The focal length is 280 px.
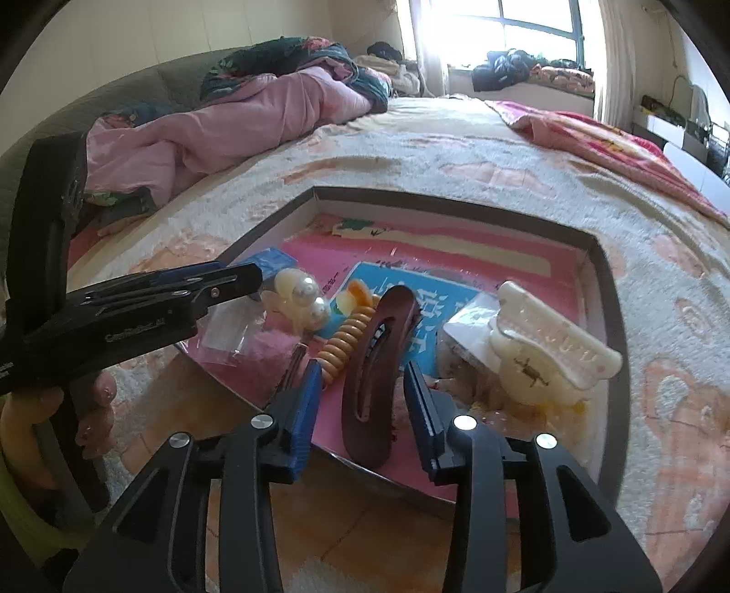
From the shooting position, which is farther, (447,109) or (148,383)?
(447,109)

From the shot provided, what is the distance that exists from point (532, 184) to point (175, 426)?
1.607ft

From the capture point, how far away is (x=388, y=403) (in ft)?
0.400

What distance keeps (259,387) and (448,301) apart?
5.40 inches

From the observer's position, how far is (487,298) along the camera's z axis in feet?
0.560

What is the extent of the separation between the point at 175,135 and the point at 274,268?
0.656 meters

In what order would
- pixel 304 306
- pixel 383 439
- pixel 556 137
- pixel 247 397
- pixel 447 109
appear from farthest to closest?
pixel 447 109 → pixel 556 137 → pixel 304 306 → pixel 247 397 → pixel 383 439

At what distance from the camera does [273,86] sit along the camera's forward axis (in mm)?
602

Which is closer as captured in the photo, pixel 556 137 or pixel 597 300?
pixel 597 300

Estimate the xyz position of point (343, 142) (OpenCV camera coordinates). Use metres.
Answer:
(-0.043, -0.373, 0.588)

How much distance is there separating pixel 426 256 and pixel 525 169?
0.997 ft

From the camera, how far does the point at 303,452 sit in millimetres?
76

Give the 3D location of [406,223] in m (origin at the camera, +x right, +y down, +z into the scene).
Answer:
(0.045, -0.076, 0.272)

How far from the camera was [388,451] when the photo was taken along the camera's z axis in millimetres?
114

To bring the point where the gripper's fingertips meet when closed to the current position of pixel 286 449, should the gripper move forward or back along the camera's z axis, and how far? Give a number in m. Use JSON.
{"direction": "back", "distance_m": 0.059}

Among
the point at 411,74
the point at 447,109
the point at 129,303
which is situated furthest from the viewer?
the point at 411,74

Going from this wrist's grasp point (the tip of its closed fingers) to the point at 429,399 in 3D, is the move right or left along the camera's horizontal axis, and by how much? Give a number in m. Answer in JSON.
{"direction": "right", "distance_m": 0.022}

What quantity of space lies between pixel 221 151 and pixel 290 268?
0.620 metres

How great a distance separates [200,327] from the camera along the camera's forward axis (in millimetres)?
164

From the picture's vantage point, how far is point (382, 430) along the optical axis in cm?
11.7

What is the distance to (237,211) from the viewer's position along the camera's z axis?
39.7cm

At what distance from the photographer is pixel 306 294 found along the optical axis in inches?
6.71

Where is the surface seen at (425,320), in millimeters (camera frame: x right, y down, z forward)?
(43, 14, 184)

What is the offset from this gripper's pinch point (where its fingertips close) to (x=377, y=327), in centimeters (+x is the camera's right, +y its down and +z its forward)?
(0.7, -2.1, 2.7)

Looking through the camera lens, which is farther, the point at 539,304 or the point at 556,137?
the point at 556,137

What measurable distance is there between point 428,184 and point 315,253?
199 millimetres

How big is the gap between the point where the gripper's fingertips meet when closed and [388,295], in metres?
0.060
